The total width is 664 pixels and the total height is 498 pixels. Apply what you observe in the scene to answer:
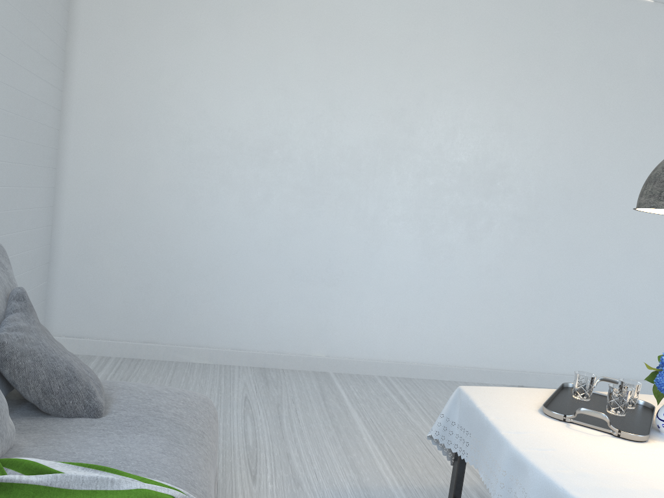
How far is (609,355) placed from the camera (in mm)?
5537

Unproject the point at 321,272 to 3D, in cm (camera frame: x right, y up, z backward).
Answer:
(-9, -11, -494)

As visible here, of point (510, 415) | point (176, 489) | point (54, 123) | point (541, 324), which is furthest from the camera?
point (541, 324)

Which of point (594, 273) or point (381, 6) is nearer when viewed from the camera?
point (381, 6)

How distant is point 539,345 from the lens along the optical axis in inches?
212

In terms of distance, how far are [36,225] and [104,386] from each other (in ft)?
7.01

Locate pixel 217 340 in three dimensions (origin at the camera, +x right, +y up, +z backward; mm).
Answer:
(-965, -680, -4846)

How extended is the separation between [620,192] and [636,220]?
1.06ft

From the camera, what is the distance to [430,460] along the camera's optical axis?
11.4 ft

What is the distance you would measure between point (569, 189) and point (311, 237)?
242 cm

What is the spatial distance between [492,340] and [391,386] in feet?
3.70

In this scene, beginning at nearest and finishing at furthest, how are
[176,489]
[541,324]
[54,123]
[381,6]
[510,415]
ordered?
[176,489]
[510,415]
[54,123]
[381,6]
[541,324]

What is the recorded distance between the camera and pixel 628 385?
8.35 feet

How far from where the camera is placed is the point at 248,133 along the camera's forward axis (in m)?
4.70

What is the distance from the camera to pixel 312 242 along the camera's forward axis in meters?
4.89

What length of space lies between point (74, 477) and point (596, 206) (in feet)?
16.4

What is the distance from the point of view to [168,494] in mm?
1695

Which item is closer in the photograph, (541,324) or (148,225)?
(148,225)

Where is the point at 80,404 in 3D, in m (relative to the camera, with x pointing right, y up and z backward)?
(-0.96, -0.55, -2.19)

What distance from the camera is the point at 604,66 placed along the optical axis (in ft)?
17.0

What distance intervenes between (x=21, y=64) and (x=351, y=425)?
3.11 meters

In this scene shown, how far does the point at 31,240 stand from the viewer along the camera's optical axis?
407cm

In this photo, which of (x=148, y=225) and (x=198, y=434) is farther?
(x=148, y=225)
